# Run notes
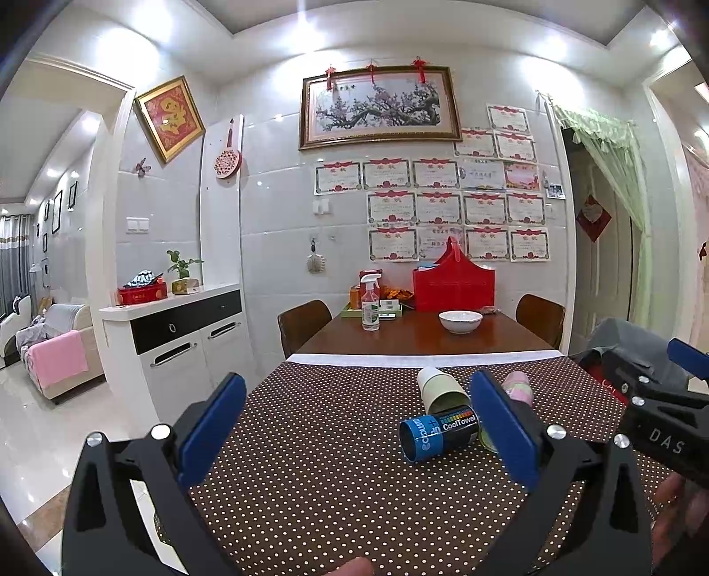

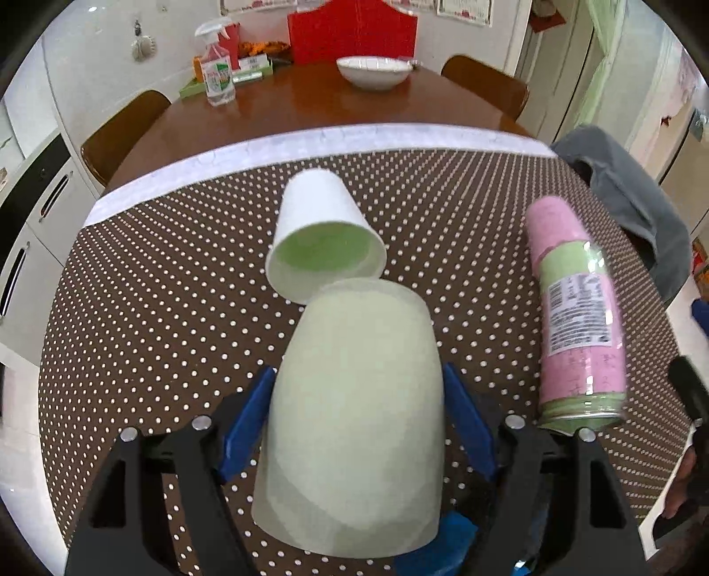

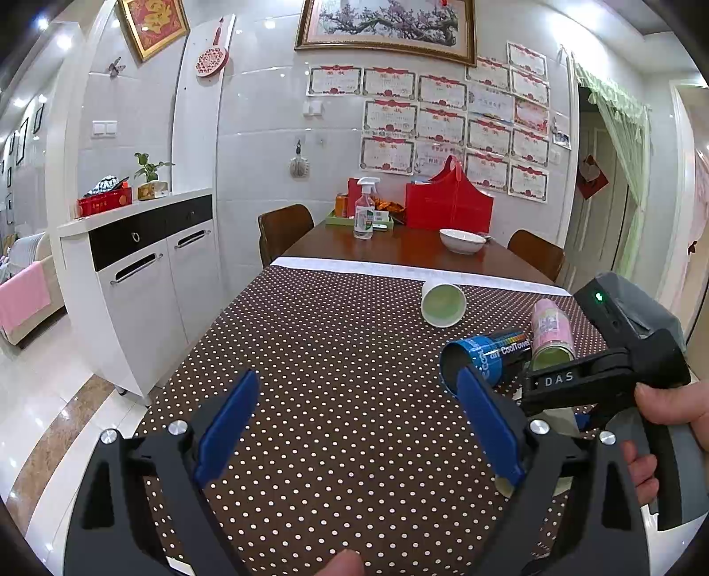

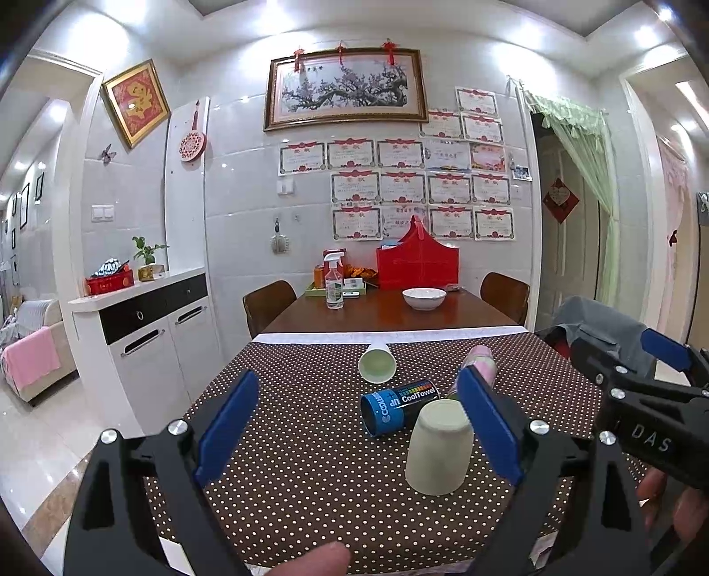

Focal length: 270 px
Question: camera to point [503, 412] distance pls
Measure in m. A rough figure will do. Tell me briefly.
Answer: That's 0.08 m.

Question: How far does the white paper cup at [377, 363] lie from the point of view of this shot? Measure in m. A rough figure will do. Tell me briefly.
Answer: The depth is 0.53 m.

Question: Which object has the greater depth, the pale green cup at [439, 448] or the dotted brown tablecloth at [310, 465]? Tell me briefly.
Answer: the dotted brown tablecloth

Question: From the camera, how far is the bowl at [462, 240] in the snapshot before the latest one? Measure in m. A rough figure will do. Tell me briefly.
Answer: It's about 0.83 m away.

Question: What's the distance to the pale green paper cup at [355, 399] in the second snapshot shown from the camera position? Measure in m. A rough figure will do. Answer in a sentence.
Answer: The camera is 0.08 m from the pale green paper cup at [355, 399] in the second snapshot shown.

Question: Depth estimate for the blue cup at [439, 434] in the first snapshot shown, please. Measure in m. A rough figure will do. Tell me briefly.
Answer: 0.33 m.

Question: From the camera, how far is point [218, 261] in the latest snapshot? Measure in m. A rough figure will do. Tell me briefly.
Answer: Close to 1.58 m.

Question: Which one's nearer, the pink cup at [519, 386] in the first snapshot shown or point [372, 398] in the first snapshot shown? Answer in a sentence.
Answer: The pink cup at [519, 386] in the first snapshot shown sits closer.

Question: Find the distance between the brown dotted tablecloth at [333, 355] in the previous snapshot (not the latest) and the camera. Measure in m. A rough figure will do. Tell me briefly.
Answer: It's about 0.35 m away.

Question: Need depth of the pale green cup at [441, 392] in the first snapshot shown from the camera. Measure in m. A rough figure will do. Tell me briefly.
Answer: About 0.41 m from the camera.

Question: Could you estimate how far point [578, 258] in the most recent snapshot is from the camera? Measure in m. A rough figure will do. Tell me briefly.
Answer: 1.77 m, roughly.

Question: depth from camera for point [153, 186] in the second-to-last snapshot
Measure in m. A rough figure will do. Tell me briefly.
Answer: 0.89 m or so.

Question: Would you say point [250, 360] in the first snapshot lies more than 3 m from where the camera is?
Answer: no

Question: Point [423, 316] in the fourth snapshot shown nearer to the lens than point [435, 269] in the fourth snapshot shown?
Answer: yes

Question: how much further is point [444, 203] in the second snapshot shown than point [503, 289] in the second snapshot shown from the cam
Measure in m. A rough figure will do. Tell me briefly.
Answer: by 0.05 m

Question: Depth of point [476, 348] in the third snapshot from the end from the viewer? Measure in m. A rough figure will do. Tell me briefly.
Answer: Roughly 0.18 m.

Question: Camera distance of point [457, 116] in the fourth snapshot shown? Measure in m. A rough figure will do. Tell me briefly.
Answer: Depth: 1.31 m.

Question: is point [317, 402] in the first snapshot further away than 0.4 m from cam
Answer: yes

